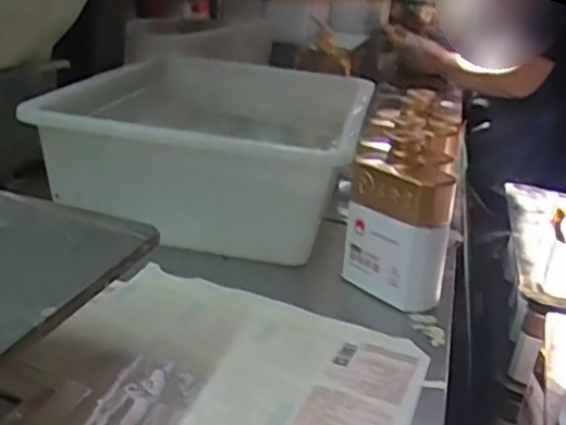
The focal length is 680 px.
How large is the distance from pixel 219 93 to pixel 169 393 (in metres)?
0.832

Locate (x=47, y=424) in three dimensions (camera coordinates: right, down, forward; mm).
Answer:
(-165, 148, 480)

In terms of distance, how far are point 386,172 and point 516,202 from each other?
1.256 meters

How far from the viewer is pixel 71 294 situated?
0.419 m

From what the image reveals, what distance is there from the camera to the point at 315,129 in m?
1.198

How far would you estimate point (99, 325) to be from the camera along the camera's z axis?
2.012 ft

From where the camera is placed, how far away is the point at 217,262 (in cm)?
76.9

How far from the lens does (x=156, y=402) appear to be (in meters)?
0.508

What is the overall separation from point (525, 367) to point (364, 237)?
70.7 cm

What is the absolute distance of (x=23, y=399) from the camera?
1.644ft

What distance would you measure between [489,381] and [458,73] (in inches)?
54.43

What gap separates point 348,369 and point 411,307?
140 mm

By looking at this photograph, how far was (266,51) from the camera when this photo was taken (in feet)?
5.387

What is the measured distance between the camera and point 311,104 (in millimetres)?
1180

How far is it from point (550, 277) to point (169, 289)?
2.431ft

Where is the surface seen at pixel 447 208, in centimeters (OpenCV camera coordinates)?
(16.0, -0.4, 66.1)

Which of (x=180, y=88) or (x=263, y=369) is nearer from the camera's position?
(x=263, y=369)

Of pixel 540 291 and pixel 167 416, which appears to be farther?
pixel 540 291

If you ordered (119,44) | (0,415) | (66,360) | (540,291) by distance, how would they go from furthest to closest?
(540,291)
(119,44)
(66,360)
(0,415)

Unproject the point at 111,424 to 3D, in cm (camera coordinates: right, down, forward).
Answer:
(-12.1, 15.0, 48.5)

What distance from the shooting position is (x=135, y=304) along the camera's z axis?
664 millimetres

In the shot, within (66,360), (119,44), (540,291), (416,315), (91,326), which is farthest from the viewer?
(540,291)

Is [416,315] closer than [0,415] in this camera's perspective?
No
